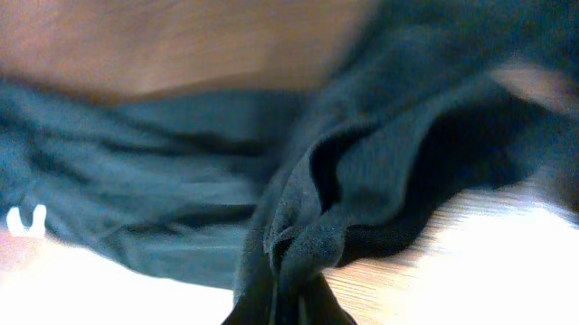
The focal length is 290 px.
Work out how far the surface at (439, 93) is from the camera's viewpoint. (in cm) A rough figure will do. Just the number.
14
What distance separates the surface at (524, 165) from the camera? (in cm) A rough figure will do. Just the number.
13
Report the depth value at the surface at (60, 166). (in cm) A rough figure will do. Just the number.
29
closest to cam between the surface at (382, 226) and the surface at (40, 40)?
surface at (382, 226)
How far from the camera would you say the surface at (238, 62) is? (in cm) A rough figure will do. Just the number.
19
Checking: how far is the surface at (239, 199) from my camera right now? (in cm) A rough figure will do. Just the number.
21
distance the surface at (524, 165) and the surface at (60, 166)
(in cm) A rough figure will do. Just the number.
37
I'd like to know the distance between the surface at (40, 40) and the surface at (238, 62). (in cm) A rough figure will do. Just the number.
24
